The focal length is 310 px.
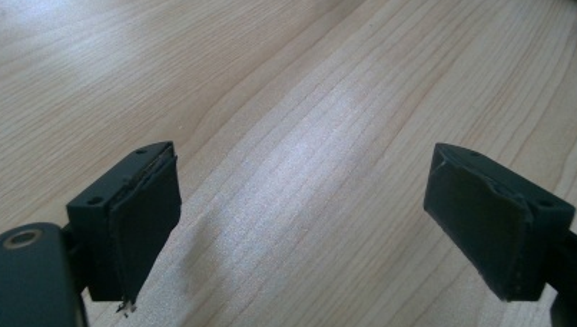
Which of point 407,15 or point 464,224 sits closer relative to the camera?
point 464,224

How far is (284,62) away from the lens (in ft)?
0.535

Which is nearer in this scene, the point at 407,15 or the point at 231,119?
the point at 231,119

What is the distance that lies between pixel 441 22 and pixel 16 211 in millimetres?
231

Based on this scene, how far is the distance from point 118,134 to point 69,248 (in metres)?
0.087

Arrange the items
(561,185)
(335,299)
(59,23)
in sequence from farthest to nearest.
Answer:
(59,23), (561,185), (335,299)

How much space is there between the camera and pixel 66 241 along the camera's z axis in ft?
0.216

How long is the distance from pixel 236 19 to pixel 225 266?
13.5cm

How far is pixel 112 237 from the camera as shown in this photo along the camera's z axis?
6.6 centimetres

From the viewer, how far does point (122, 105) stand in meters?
0.147

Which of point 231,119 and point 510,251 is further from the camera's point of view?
point 231,119

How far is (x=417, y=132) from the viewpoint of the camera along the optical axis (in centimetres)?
14.7

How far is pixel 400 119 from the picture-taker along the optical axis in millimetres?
150

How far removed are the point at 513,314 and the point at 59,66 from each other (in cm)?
22.8

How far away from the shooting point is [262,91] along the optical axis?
15.4cm

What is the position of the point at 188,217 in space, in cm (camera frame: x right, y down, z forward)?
(-4.0, 2.2, 12.4)

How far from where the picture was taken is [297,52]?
6.57 inches

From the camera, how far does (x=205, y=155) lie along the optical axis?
137 mm

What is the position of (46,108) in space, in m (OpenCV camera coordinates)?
(-0.115, -0.026, 0.144)

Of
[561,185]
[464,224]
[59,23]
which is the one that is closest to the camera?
[464,224]

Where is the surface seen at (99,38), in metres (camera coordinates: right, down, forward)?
(-0.103, -0.068, 0.166)

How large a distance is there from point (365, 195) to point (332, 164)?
2.0cm

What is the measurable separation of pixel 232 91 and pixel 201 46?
35mm
